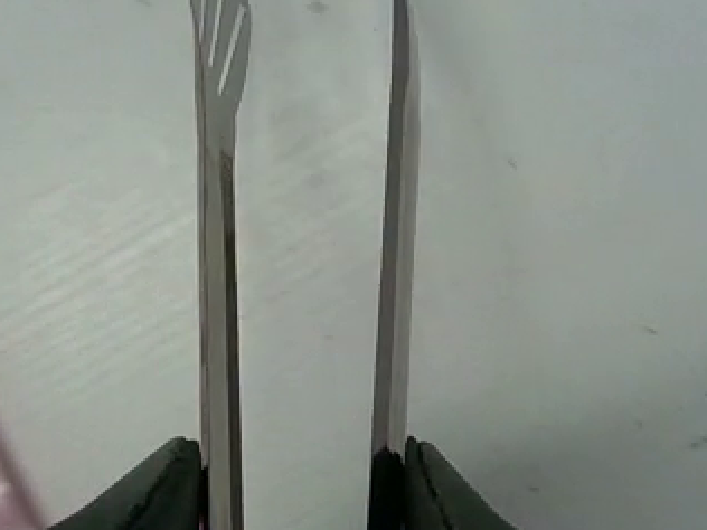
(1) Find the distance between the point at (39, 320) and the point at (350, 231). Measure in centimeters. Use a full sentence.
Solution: The distance separating the point at (39, 320) and the point at (350, 231) is roughly 9.7 cm.
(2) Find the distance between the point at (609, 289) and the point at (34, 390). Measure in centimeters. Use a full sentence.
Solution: The distance separating the point at (609, 289) and the point at (34, 390) is roughly 17.6 cm.
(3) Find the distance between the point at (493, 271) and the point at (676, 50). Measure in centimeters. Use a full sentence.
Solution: The distance separating the point at (493, 271) and the point at (676, 50) is roughly 8.7 cm.
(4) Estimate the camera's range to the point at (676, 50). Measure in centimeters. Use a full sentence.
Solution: The range from the camera to the point at (676, 50) is 27.3 cm.
